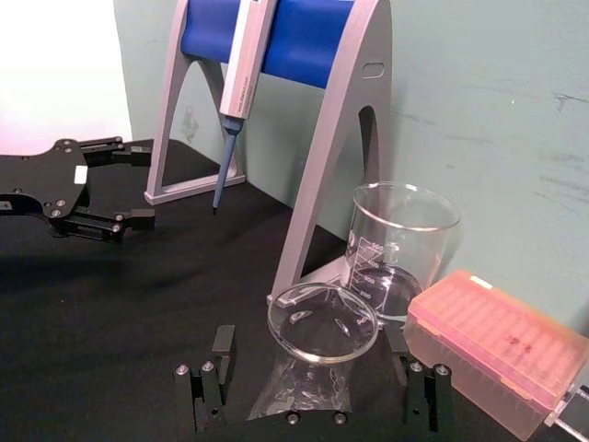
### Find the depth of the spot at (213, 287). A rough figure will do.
Depth: 38 cm.

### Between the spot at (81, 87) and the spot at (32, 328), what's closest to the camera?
The spot at (32, 328), by the look of it.

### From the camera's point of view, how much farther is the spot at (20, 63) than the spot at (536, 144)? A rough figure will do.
The gap is 51 cm.

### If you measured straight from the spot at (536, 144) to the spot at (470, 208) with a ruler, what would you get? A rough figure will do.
I get 8 cm.

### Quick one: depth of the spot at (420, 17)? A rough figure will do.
It's about 33 cm away.

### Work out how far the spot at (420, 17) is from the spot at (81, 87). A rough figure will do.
87 cm

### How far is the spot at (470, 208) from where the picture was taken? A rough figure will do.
Close to 34 cm.

